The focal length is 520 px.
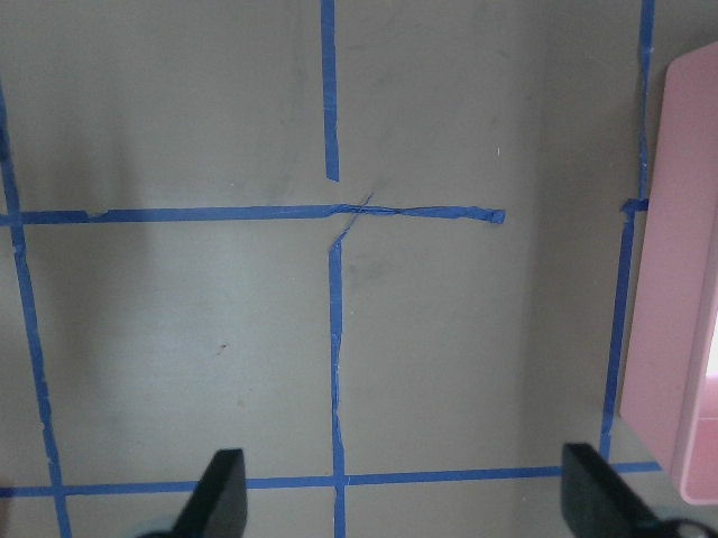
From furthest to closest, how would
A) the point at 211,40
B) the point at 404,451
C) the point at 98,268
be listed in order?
1. the point at 404,451
2. the point at 98,268
3. the point at 211,40

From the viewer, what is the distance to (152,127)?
15.35 inches

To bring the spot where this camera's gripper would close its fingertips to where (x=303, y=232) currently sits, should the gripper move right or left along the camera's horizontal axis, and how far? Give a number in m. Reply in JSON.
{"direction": "left", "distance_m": 0.057}

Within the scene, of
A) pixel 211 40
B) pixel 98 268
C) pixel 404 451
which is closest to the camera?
pixel 211 40

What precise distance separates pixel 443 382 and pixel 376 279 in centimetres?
10.8

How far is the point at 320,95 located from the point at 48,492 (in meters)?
0.409

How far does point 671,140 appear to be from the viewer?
38.6 centimetres

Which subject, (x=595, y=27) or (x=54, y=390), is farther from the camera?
(x=54, y=390)

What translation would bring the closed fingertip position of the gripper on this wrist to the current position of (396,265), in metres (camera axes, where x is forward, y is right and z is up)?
(0.261, 0.017, 0.061)

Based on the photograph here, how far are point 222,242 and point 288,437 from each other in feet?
0.581

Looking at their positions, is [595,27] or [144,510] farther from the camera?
[144,510]

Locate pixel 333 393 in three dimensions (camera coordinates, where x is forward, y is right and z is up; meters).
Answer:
(0.443, -0.023, -0.106)

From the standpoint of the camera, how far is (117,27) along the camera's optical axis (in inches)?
14.71

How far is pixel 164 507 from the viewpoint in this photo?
1.505 ft

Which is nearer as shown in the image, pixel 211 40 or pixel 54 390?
pixel 211 40

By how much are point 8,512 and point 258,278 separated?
309mm

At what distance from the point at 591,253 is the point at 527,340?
0.289 feet

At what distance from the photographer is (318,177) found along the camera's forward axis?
15.89 inches

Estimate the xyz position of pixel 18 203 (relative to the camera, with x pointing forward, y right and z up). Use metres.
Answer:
(0.396, -0.261, 0.050)

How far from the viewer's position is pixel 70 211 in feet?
1.312

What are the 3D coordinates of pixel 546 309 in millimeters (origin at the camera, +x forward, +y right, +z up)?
(435, 155, -34)

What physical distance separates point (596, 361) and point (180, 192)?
0.370 meters

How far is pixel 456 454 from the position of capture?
0.460 metres

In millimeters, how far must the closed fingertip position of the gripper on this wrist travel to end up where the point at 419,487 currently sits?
337

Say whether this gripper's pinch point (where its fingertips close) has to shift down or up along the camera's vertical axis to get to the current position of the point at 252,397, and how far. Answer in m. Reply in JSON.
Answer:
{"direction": "down", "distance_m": 0.051}

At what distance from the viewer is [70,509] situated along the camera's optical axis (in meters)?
0.455

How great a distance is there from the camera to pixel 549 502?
1.560ft
